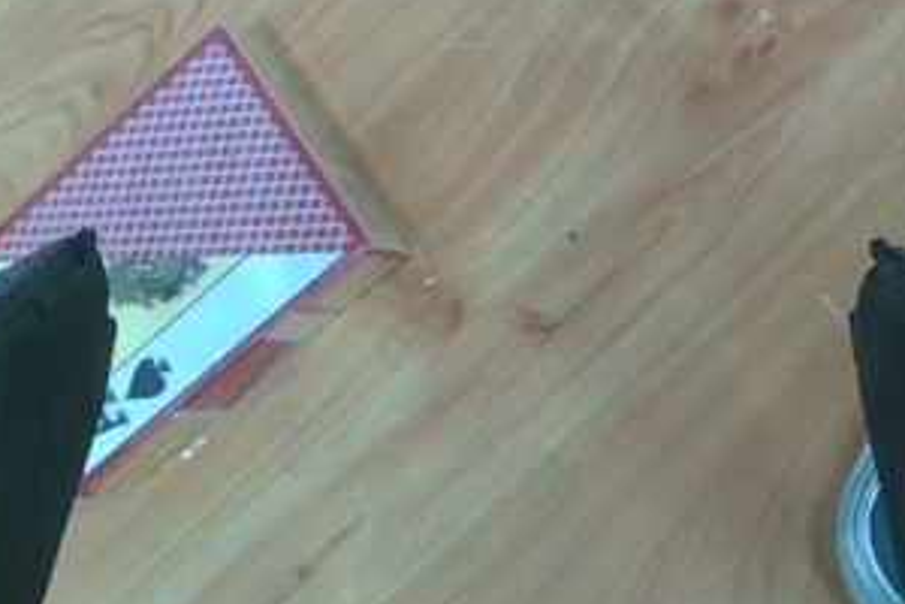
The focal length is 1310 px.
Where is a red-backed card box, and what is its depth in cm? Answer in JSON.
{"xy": [224, 197], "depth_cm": 28.6}
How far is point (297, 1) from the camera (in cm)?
31.3
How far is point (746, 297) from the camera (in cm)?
26.4
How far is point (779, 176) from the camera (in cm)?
26.6
